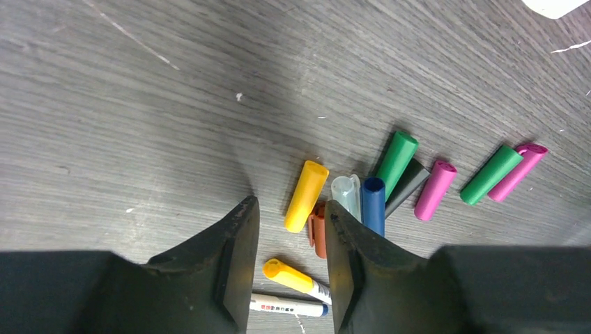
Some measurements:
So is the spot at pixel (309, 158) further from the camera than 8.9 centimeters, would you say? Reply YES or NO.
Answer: YES
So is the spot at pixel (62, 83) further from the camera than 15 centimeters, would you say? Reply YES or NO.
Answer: NO
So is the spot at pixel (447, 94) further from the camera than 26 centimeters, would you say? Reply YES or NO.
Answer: NO
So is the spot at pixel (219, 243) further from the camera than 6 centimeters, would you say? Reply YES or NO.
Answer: YES
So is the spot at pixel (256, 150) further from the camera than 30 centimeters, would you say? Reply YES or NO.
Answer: NO
